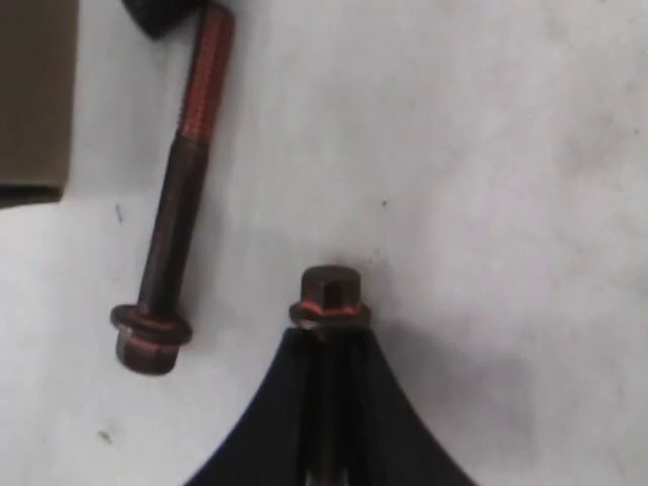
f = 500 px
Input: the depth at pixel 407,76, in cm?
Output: 11.0 cm.
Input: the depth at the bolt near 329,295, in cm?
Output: 10.4 cm.
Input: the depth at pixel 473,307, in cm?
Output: 11.3 cm.
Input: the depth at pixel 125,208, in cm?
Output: 11.9 cm.
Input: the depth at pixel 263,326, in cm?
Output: 11.9 cm.
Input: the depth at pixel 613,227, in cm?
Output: 10.8 cm.
